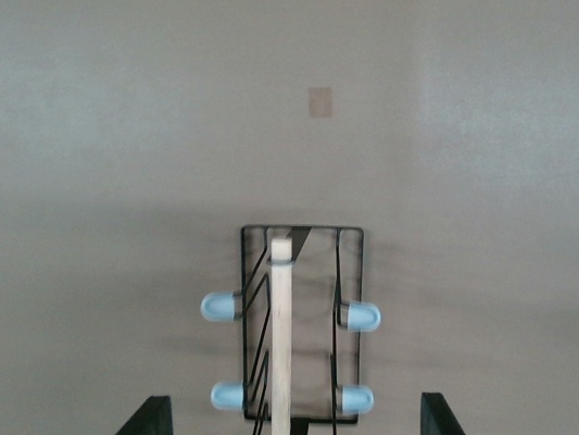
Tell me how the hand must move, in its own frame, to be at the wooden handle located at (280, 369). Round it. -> left by 2 centimetres, down by 4 centimetres, forward by 12 centimetres
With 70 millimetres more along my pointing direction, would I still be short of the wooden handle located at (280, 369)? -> yes
